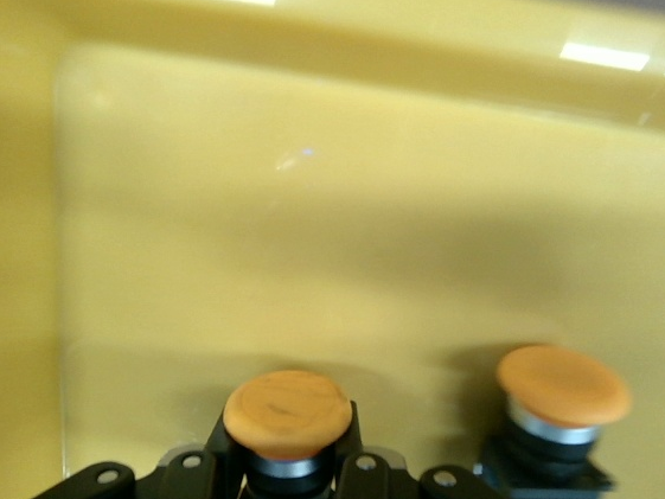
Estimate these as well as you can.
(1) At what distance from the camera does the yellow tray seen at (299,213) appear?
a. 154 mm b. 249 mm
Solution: a
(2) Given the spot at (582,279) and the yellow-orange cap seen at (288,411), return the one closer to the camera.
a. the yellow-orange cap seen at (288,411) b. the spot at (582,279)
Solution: a
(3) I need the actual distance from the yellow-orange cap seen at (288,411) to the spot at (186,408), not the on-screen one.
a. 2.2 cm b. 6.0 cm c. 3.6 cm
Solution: b
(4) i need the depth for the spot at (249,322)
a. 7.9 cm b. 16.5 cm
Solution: b
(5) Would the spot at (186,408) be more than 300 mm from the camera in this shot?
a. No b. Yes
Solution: a
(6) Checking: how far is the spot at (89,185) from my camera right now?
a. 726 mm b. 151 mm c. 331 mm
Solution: b
